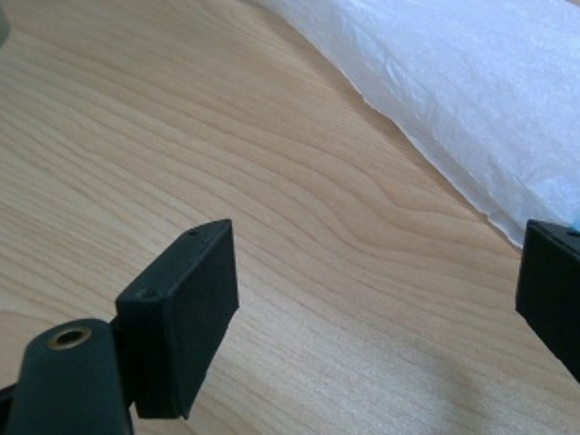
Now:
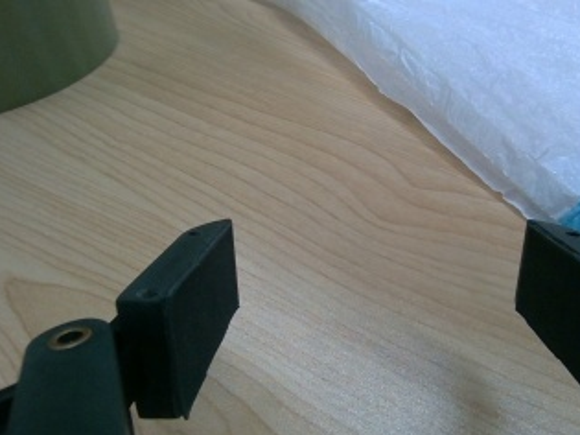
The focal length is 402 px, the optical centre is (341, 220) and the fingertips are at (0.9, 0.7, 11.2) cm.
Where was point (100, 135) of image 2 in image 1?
[68, 143]
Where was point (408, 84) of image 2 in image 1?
[394, 96]
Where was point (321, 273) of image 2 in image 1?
[298, 300]
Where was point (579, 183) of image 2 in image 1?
[566, 208]
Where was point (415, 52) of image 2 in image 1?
[401, 62]
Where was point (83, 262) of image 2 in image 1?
[44, 287]
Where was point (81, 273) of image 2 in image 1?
[41, 300]
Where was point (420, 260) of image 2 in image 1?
[401, 287]
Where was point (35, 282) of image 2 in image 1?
out of view
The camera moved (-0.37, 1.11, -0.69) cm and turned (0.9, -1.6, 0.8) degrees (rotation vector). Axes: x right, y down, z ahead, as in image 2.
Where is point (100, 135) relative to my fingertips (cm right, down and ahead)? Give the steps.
Same point in image 1: (68, 143)
Lens distortion: small
Corrected for the turn = (68, 143) rotated by (-0.9, 1.6, -0.8) degrees = (84, 155)
Shift in y = 155 − 135 = 20 px
Pixels from centre = 155 − 220 = -65 px
Depth = (focal length × move down − pixels from centre × move ahead) / shift = (402 × 1.11 − (-65) × (-0.69)) / 20 = (446.22 − 44.85) / 20 = 401.37 / 20 = 20.1 cm
Right of the camera ≈ -12.2 cm
Down from the camera ≈ -4.3 cm
From the fingertips = (right, down, depth) − fingertips = (-12.2, -4.3, 20.1) − (0.9, 0.7, 11.2) = (-13.1, -5.0, 8.9) cm
If I closed now, would that point be between the fingertips? no
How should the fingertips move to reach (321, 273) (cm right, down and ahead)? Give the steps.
Same point in image 1: (298, 300)
Lens distortion: small
Corrected for the turn = (298, 300) rotated by (-0.9, 1.6, -0.8) degrees = (310, 307)
Shift in y = 307 − 273 = 34 px
Pixels from centre = 307 − 220 = 87 px
Depth = (focal length × move down − pixels from centre × move ahead) / shift = (402 × 1.11 − 87 × (-0.69)) / 34 = (446.22 − (-60.03)) / 34 = 506.25 / 34 = 14.9 cm
Right of the camera = (x − centre x) × depth / focal length = (321 − 341) × 14.9 / 402 = -0.7 cm
Down from the camera = (y − centre y) × depth / focal length = (273 − 220) × 14.9 / 402 = 2.0 cm
From the fingertips = (right, down, depth) − fingertips = (-0.7, 2.0, 14.9) − (0.9, 0.7, 11.2) = (-1.6, 1.3, 3.7) cm
If I closed now, would that point be between the fingertips? no
